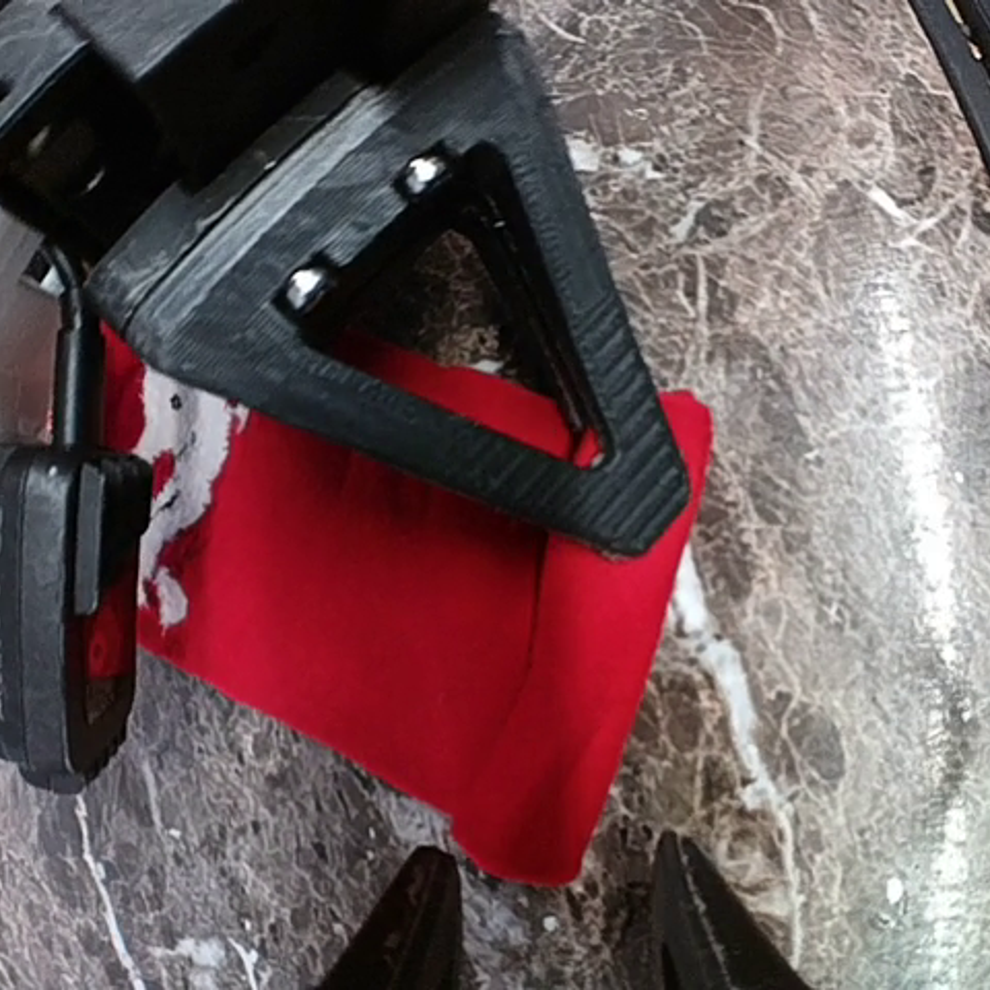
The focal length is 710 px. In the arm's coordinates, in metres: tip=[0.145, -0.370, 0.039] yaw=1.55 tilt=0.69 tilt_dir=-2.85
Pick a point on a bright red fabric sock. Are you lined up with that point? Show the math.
Bright red fabric sock: at (448, 644)
Going straight down, the gripper lands at: (581, 837)
Error right in the picture ≈ -0.026 m
Error up in the picture ≈ 0.033 m
Picture right, in the arm's axes = (cos(yaw), sin(yaw)) = (cos(1.55), sin(1.55)) = (0.021, 1.000)
Picture up, in the arm's axes = (-sin(yaw), cos(yaw)) = (-1.000, 0.021)
Move = error right × picture right + error up × picture up = -0.026 × (0.021, 1.000) + 0.033 × (-1.000, 0.021) = (-0.034, -0.025) m
New position = tip + move = (0.145, -0.370) + (-0.034, -0.025) = (0.111, -0.395) m
Length of the move = √((-0.034)² + (-0.025)²) = 0.042 m
Lined up (within 0.02 m)? 0.042 ≥ 0.02, so no
